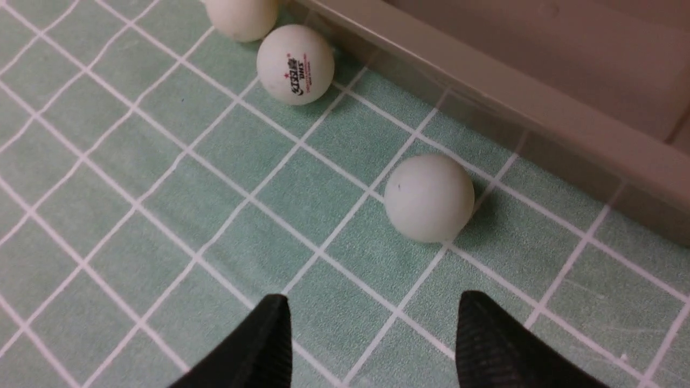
Q1. If you use the logo ball at column 294, row 63 as a reference, is the plain ball at column 429, row 197 on the left or the right in the photo?
A. left B. right
A1. B

Q2. Looking at this image, is the plain ball at column 429, row 197 too wide for a gripper whose fingers open to 20 millimetres?
A. Yes B. No
A2. A

Q3. To put the logo ball at column 294, row 63 at the plain ball at column 429, row 197, which way in the frame must it move? Pick up or down.
A. up B. down
A3. B

